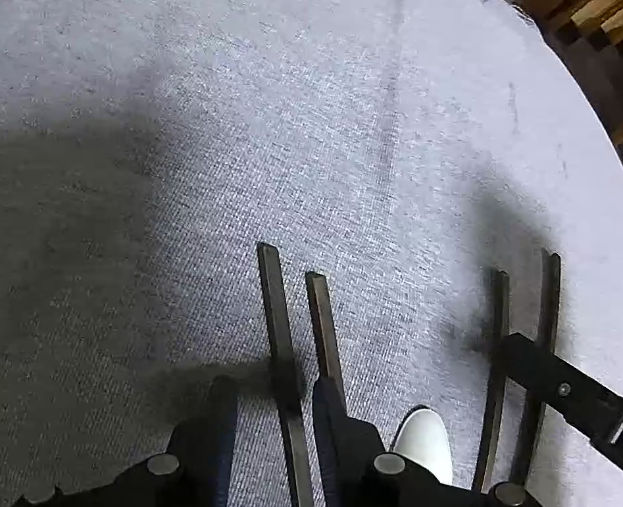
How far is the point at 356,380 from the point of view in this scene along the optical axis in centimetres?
14.7

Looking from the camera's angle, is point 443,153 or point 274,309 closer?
point 274,309

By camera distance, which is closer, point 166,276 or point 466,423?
point 166,276

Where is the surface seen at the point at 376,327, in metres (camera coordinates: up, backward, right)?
(-0.029, -0.158, 0.026)

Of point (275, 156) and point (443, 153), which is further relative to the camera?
point (443, 153)

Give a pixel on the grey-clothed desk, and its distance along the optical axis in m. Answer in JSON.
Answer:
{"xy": [21, 110], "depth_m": 0.120}

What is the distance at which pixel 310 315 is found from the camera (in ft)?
0.481

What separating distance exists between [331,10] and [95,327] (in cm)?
21.8

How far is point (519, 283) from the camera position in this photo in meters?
0.212

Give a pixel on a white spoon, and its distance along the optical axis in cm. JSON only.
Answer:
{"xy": [425, 442], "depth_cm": 14.4}

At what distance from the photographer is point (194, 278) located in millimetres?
132

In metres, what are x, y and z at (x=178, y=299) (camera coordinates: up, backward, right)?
(-0.015, -0.127, -0.044)

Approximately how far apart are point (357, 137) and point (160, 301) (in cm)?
11.8

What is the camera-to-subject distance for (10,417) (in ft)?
0.298

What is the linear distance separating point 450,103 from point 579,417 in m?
0.193

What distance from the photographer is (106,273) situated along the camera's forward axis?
119 mm

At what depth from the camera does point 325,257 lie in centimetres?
15.7

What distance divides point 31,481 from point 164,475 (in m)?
0.064

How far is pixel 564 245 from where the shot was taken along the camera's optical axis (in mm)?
253
